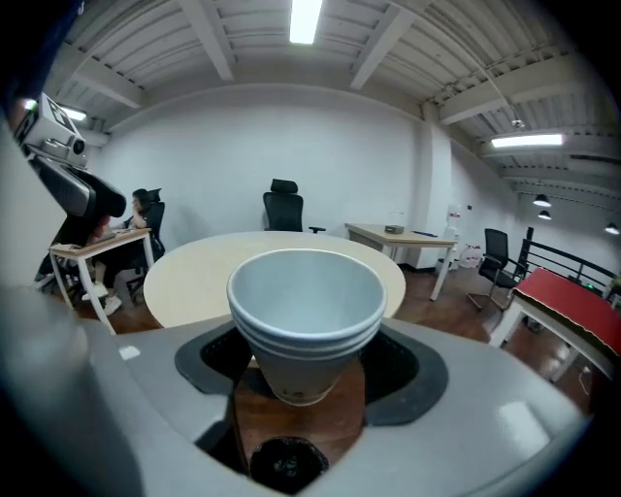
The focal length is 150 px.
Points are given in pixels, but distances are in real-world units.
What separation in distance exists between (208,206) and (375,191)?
6.957 feet

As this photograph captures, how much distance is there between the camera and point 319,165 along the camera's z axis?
160.3 cm

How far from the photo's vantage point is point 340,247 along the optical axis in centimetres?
72.3

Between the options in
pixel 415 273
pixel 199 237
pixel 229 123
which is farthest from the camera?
pixel 415 273

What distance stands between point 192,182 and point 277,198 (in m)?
1.135

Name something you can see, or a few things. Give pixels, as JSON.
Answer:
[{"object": "bin", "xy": [283, 464]}, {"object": "cups", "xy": [305, 319]}]

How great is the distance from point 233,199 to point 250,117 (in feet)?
3.328

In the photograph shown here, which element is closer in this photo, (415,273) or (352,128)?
(352,128)

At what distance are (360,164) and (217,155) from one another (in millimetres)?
1743

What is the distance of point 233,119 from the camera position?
4.318ft

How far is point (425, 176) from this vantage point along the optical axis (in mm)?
1654

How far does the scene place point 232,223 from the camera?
1661mm

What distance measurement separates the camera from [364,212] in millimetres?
1820

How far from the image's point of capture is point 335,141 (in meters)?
1.535

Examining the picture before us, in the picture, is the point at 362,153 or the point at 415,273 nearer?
the point at 362,153

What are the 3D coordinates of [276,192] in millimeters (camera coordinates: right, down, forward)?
(-374, -572, 1541)

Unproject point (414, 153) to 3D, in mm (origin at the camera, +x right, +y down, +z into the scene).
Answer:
(1527, -1324, 1664)

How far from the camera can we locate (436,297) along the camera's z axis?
125.7cm
